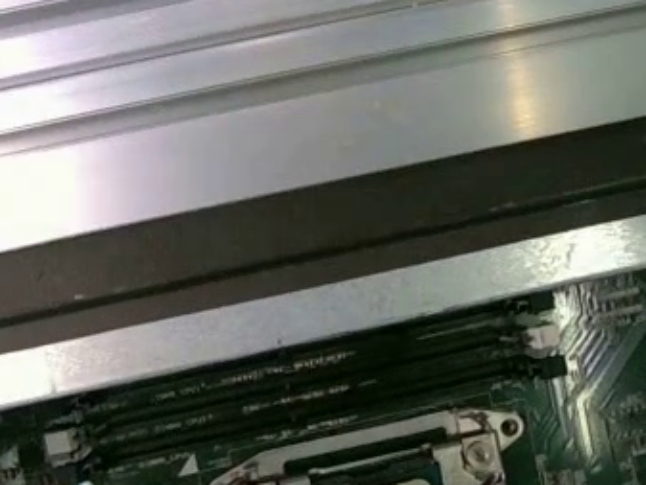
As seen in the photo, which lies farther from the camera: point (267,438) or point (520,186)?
It would be point (267,438).

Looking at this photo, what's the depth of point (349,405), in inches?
The camera is 9.5 inches from point (349,405).

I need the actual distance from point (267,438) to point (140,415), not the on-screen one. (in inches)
roughly 1.6 inches

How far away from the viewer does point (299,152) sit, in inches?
10.4 inches from the camera.

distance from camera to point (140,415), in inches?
It's roughly 9.4 inches from the lens.

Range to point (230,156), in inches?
It's about 10.4 inches away.

